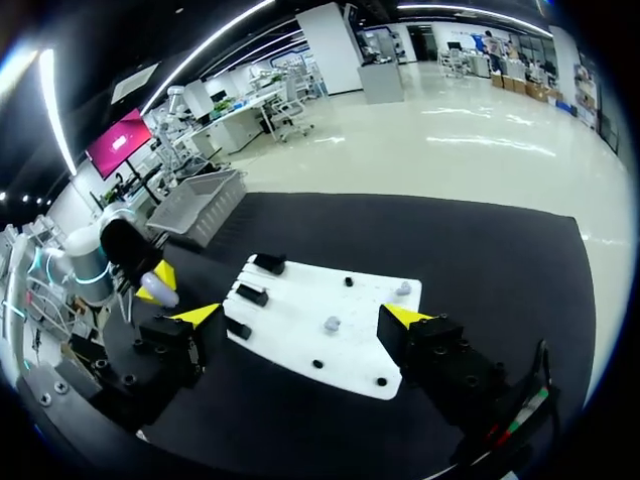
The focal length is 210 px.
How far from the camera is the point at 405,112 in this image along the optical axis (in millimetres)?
2598

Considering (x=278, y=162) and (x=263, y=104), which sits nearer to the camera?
(x=278, y=162)

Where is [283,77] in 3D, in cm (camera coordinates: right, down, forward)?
(-77.4, -370.8, 376.9)

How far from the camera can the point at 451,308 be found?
227mm

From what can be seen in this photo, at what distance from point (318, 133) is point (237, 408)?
3173mm

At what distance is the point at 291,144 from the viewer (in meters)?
2.873

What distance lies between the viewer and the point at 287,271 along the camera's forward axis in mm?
342

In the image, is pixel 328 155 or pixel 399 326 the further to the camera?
pixel 328 155

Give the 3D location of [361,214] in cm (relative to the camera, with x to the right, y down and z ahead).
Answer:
(7.6, -4.7, 38.6)

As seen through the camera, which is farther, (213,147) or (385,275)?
(213,147)

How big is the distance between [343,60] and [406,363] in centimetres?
559.7

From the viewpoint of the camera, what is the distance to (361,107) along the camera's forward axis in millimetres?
3202

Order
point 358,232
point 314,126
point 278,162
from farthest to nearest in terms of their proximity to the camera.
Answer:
point 314,126, point 278,162, point 358,232

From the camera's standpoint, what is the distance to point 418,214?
1.129 ft

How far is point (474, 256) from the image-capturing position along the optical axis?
0.257 meters

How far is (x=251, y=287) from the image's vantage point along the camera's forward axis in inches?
13.46

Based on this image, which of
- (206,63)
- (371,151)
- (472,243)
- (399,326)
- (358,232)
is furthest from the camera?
(206,63)

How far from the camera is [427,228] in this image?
319 millimetres

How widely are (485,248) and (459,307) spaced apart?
110 millimetres

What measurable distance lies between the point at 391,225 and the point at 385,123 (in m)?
2.725

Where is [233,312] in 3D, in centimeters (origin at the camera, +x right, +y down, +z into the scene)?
(-14.1, 12.0, 31.7)

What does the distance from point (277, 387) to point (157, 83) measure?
261.54 inches

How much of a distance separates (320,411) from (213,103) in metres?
7.177
